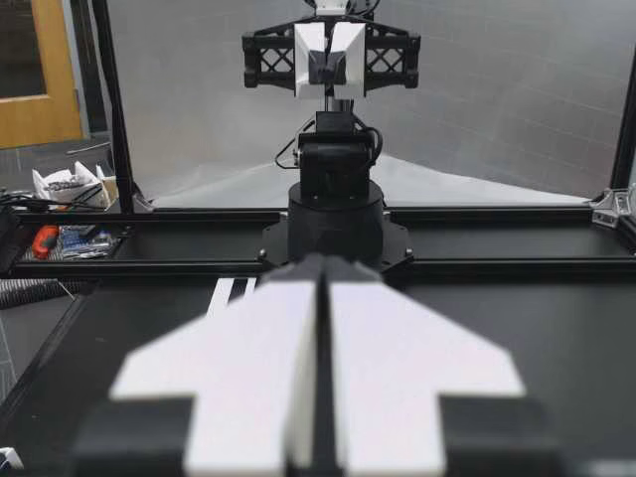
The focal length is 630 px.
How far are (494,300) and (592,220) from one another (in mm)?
286

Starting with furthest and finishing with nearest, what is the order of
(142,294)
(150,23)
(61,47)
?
(61,47) → (150,23) → (142,294)

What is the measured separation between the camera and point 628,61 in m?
0.913

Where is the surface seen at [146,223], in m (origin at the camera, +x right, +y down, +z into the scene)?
(-0.239, -0.035, 0.899)

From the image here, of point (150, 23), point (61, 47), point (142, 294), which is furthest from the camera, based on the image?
point (61, 47)

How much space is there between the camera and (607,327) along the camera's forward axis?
0.653 metres

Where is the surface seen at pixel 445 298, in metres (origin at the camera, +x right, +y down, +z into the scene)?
(0.146, 0.057, 0.707)

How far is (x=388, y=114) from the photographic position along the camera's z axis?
1062 mm

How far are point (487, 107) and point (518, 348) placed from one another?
1.677ft

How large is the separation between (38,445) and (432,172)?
0.755m

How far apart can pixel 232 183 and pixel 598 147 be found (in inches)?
22.80

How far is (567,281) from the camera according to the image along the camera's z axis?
736 mm

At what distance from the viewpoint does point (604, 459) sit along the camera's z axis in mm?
494

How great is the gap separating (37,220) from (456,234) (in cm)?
57.5

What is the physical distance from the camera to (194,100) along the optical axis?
966mm

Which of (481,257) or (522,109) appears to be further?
(522,109)

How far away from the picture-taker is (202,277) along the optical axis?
0.754m

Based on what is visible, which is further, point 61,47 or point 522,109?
point 61,47

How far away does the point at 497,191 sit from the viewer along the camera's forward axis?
998 millimetres

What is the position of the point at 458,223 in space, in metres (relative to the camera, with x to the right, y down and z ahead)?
(0.200, -0.034, 0.883)

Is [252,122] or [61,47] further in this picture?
[61,47]

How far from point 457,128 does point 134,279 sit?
583 millimetres

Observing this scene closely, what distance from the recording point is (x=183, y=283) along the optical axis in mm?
743
